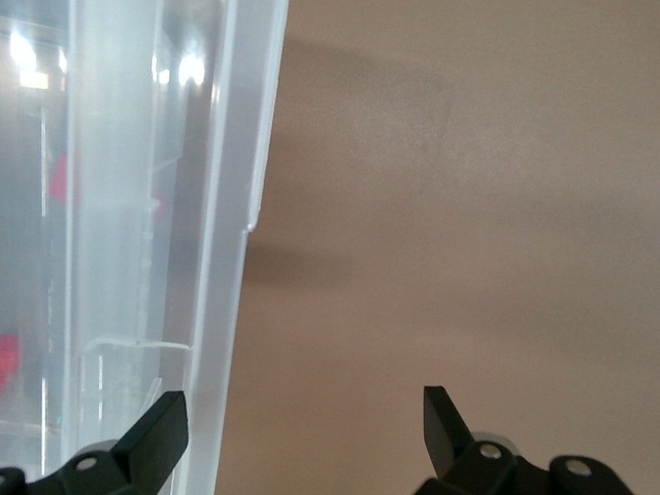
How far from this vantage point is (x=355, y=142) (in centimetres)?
30.0

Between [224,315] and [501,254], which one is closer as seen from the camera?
[224,315]

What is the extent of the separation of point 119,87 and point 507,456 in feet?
0.897

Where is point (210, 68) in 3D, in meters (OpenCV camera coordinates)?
(-0.075, -0.111, 0.245)

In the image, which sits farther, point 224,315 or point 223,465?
point 223,465

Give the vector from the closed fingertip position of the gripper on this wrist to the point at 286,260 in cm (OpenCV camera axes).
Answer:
(-2.7, -5.1, 15.8)

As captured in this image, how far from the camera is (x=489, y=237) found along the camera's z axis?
329mm

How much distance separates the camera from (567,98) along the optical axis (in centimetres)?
30.2

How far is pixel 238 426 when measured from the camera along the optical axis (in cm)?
36.1

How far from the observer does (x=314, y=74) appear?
28.5cm

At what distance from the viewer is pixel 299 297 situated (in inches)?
13.03

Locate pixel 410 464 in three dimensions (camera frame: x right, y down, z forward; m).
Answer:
(0.076, 0.211, 0.387)

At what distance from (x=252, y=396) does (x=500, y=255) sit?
248 millimetres

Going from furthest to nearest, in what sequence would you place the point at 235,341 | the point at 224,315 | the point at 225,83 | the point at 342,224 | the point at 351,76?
the point at 235,341
the point at 342,224
the point at 351,76
the point at 224,315
the point at 225,83

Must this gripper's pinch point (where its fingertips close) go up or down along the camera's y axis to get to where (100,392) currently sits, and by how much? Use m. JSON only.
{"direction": "down", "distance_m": 0.028}

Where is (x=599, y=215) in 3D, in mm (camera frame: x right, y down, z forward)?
(223, -29, 330)

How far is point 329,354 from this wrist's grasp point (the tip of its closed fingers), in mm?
187

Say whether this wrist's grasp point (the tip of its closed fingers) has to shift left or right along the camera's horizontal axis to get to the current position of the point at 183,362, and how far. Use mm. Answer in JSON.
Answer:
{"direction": "left", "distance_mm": 77}

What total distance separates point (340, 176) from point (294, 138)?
45 millimetres

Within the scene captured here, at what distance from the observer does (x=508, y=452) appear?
0.338 ft

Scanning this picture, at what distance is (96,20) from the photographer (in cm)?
23.6

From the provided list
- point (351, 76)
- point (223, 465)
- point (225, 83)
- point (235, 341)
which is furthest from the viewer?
point (223, 465)

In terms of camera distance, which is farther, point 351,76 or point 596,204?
point 596,204

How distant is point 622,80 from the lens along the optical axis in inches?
11.88

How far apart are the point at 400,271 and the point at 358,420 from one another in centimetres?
14.8

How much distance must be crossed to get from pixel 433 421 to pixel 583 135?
283 millimetres

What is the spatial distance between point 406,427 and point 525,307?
0.155 m
